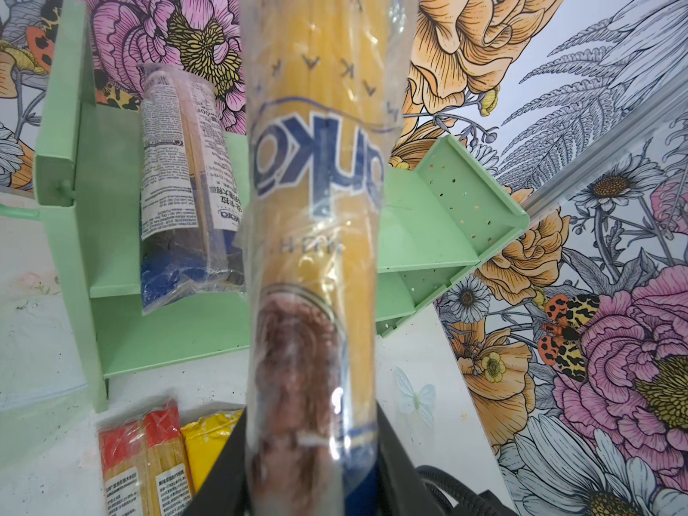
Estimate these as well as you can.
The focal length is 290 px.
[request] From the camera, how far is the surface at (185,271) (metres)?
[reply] 0.176
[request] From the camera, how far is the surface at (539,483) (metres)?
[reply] 0.633
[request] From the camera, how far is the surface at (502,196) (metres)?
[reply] 0.444
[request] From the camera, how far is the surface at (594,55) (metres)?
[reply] 0.486
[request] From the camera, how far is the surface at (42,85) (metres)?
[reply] 0.343
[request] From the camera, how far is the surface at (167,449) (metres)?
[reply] 0.329
